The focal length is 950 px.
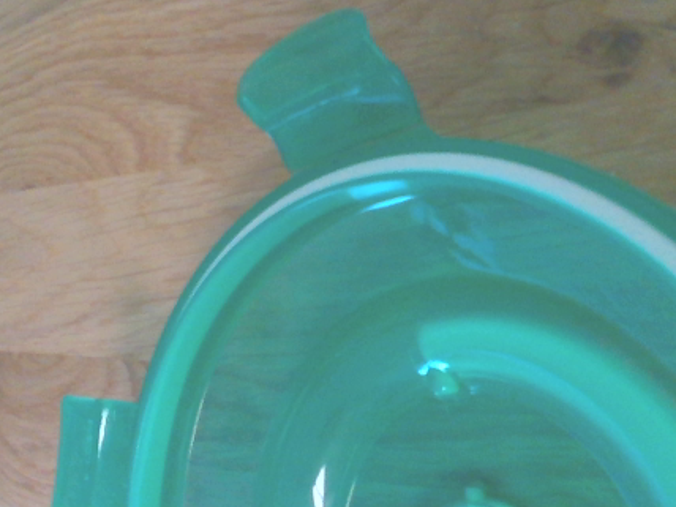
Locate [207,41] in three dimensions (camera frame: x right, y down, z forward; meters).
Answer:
(-0.032, -0.052, 0.235)

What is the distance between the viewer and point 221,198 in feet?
0.77

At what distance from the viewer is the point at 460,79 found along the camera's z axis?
185 mm

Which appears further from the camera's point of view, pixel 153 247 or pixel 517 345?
pixel 153 247

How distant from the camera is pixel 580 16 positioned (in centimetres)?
16.8

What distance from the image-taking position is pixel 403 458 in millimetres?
195

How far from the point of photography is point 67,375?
28.2 centimetres

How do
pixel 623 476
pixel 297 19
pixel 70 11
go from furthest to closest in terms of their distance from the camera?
1. pixel 70 11
2. pixel 297 19
3. pixel 623 476

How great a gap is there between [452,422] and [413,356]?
0.01m

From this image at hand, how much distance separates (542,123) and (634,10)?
24 mm

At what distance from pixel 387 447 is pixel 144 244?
0.311ft

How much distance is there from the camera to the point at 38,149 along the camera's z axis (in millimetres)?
290

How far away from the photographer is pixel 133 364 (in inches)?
10.20

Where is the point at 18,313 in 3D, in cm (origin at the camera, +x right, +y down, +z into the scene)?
(-10.1, 1.9, 30.0)

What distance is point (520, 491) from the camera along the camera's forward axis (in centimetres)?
17.7

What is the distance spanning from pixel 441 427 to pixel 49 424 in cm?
14.8

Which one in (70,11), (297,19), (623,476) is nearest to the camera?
(623,476)

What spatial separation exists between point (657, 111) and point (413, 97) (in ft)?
0.16

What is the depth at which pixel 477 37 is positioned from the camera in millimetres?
182

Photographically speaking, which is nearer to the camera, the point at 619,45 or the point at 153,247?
the point at 619,45

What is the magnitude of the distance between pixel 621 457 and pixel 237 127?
0.12 meters

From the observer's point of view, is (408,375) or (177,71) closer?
(408,375)

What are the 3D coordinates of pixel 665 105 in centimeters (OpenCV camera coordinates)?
(5.3, -2.4, 15.8)
